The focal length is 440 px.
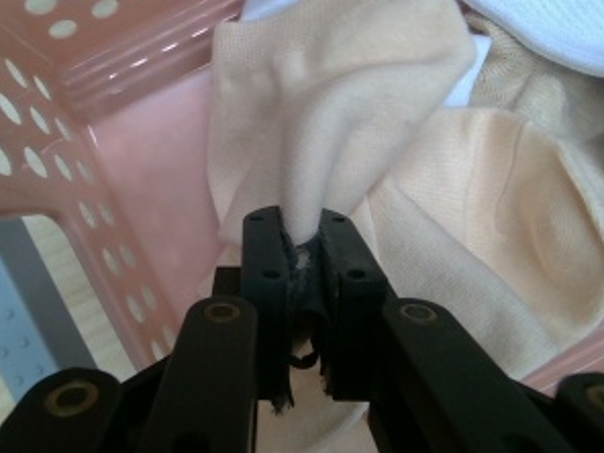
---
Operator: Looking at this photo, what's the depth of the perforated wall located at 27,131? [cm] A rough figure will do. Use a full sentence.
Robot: From the viewpoint of this photo, the perforated wall located at 27,131 is 11 centimetres away.
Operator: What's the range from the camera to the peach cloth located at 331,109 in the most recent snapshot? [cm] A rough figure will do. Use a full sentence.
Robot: The peach cloth located at 331,109 in the most recent snapshot has a depth from the camera of 11 centimetres.
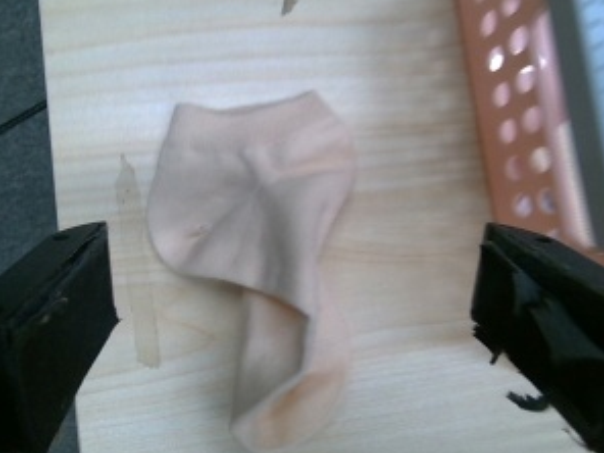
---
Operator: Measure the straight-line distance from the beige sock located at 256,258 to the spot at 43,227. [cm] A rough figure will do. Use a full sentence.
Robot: The direct distance between the beige sock located at 256,258 and the spot at 43,227 works out to 73 centimetres.
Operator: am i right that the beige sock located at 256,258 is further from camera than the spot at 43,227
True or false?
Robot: False.
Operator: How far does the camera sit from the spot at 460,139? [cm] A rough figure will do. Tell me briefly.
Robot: The scene depth at the spot at 460,139 is 21 centimetres.
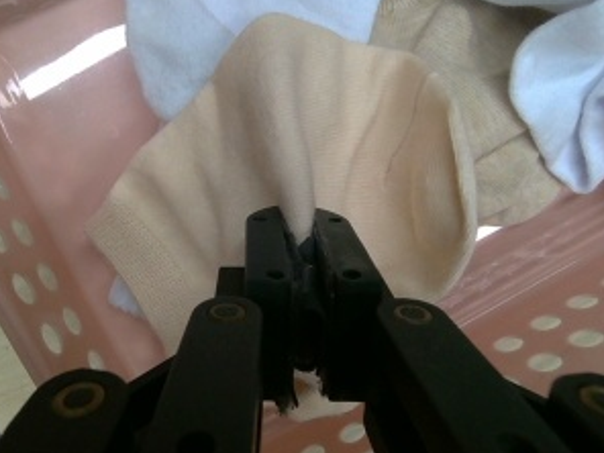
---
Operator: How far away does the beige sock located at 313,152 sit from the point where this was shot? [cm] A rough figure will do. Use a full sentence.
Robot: The beige sock located at 313,152 is at a depth of 12 centimetres.
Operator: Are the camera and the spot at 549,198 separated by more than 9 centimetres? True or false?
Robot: True.
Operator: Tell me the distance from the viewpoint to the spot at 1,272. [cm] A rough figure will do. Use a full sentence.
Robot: From the viewpoint of this photo, the spot at 1,272 is 10 centimetres away.
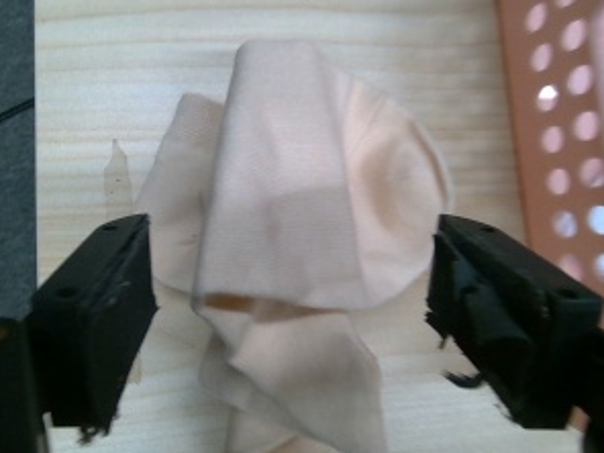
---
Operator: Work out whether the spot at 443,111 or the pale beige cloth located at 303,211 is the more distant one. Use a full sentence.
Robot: As for the spot at 443,111 and the pale beige cloth located at 303,211, the farther away is the spot at 443,111.
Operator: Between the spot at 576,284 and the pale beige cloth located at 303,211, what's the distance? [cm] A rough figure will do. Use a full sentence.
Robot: The Euclidean distance from the spot at 576,284 to the pale beige cloth located at 303,211 measures 7 centimetres.
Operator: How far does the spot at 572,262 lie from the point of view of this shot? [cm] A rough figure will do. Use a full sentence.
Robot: Looking through the camera, the spot at 572,262 is about 16 centimetres away.
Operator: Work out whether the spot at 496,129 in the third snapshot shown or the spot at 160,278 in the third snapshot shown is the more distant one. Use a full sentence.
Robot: Seen from the camera, of the spot at 496,129 in the third snapshot shown and the spot at 160,278 in the third snapshot shown the further one is the spot at 496,129 in the third snapshot shown.
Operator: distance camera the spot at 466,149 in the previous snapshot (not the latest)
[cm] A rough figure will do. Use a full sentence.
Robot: The spot at 466,149 in the previous snapshot (not the latest) lies at roughly 12 centimetres from the camera.
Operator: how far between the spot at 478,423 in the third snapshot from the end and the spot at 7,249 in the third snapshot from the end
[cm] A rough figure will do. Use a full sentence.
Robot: distance from the spot at 478,423 in the third snapshot from the end to the spot at 7,249 in the third snapshot from the end is roughly 82 centimetres
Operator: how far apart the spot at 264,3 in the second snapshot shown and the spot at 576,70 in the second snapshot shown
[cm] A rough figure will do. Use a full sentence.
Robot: A straight line from the spot at 264,3 in the second snapshot shown to the spot at 576,70 in the second snapshot shown would be 13 centimetres long.
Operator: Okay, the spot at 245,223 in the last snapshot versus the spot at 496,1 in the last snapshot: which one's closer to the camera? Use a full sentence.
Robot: Comparing the spot at 245,223 in the last snapshot and the spot at 496,1 in the last snapshot, the smaller distance from the camera belongs to the spot at 245,223 in the last snapshot.
